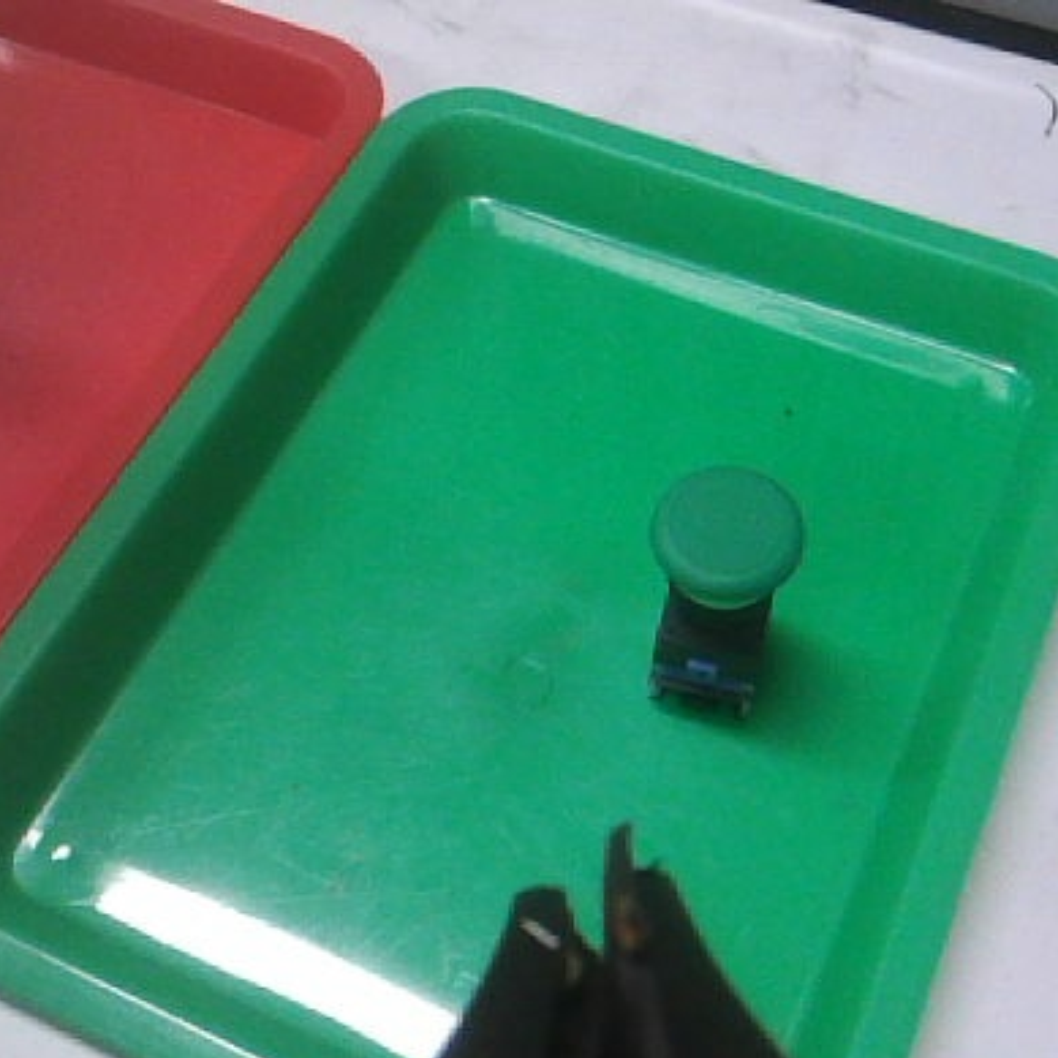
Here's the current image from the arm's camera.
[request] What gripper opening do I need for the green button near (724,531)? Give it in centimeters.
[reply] Around 3.6 centimeters across.
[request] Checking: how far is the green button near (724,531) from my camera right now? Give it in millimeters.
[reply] Somewhere near 328 millimeters.
